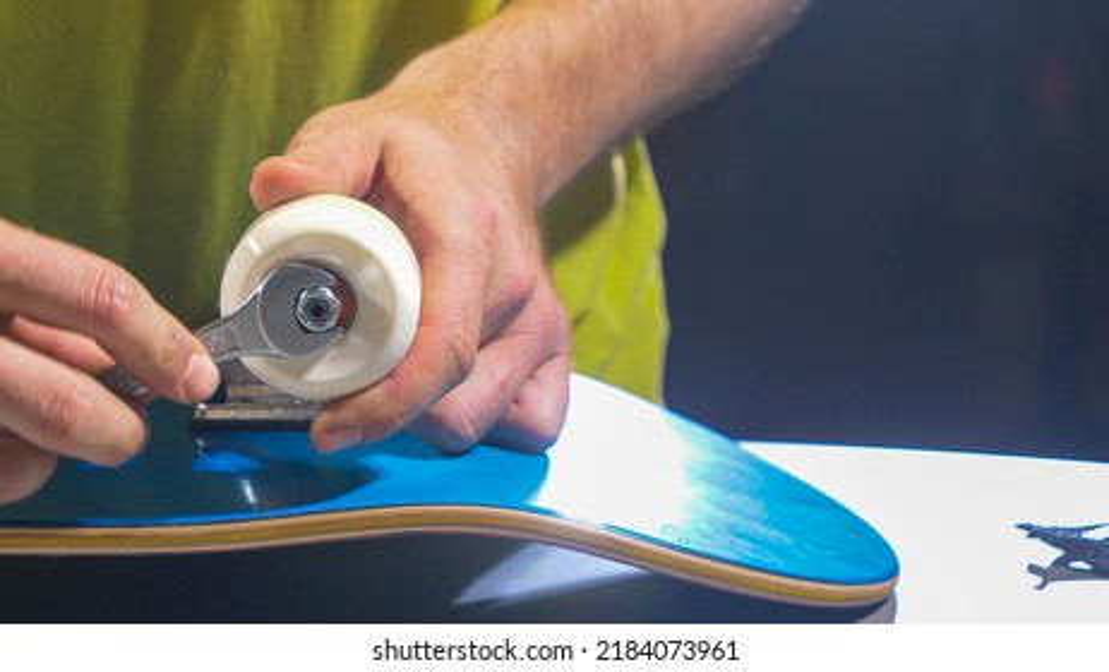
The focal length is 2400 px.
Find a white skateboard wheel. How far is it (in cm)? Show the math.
Location: (349, 260)
Opposite edges: (298, 200), (370, 385)
Apparent span = √((370 − 298)² + (385 − 200)²) = 199 px
Physical span ≈ 5.3 cm
Depth = focal length × physical span ÷ apparent span = 2400 × 5.3 ÷ 199 = 63.9 cm
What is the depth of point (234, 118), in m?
0.82
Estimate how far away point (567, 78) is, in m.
0.84
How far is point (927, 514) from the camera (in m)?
0.78
